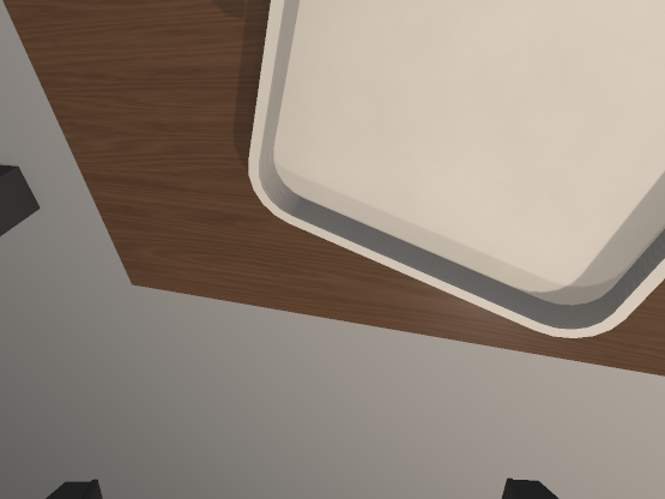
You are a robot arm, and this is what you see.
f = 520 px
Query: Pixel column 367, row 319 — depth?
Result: Around 405 mm.
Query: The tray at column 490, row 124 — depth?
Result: Around 278 mm.
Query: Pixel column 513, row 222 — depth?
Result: Around 308 mm.
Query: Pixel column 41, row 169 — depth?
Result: Around 1812 mm.
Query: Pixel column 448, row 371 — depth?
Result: Around 1681 mm.
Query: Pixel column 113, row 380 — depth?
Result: Around 2597 mm.
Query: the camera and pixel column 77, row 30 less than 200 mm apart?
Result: Nope
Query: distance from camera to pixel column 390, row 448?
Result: Its depth is about 2061 mm.
